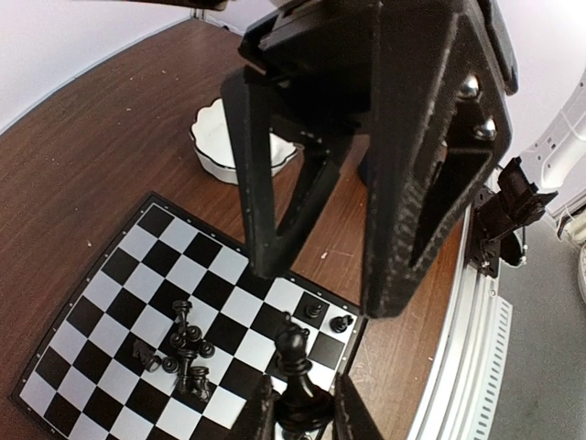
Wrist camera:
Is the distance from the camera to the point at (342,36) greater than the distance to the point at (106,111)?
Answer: no
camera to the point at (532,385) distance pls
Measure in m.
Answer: 0.341m
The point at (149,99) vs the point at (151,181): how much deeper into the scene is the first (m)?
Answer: 0.066m
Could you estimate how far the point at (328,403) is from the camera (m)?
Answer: 0.082m
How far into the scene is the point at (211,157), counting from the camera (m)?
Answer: 0.367m
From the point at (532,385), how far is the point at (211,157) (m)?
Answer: 0.573m
